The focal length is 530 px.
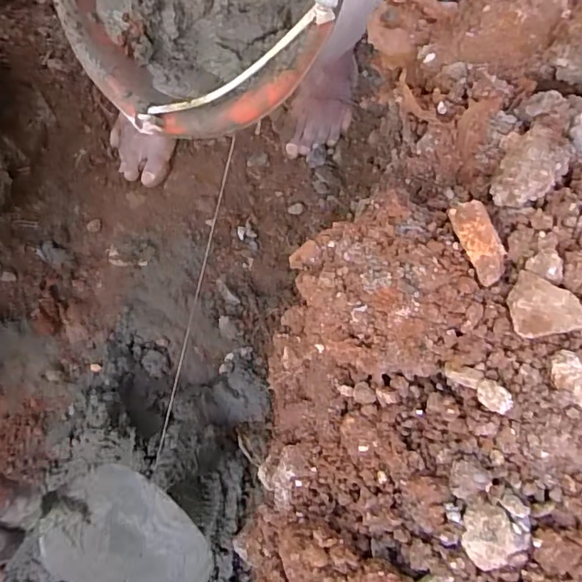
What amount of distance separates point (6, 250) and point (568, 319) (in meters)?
0.64

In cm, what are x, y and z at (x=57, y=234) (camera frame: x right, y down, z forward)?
(-29.8, -7.2, 68.2)

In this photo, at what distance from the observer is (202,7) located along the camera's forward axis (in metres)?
0.48

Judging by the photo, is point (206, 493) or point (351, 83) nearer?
point (206, 493)

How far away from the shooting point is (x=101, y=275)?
0.68 m

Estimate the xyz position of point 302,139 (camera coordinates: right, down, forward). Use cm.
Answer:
(1.5, -19.4, 68.2)

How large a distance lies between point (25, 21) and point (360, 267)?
28.18 inches

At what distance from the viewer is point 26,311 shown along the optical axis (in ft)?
2.10

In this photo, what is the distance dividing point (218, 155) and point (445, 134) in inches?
17.84

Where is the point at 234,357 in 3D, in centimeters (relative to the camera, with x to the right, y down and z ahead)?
(-6.5, 7.7, 61.7)

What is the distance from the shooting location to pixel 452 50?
0.35m

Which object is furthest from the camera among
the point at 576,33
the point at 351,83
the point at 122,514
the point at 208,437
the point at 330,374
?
the point at 351,83

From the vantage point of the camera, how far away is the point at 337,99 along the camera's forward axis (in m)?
0.68

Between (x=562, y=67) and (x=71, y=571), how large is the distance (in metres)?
0.50

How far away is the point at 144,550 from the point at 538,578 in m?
0.35

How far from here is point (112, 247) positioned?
2.251ft

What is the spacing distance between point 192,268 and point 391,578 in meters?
0.51

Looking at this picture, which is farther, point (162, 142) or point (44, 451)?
point (162, 142)

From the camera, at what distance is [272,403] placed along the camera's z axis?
0.58 m

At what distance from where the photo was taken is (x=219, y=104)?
412 millimetres

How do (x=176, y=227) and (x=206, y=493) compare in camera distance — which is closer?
(x=206, y=493)

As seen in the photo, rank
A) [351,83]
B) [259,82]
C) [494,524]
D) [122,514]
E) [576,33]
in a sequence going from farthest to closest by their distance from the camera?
[351,83] → [122,514] → [259,82] → [576,33] → [494,524]

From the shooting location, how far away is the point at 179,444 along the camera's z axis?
546mm
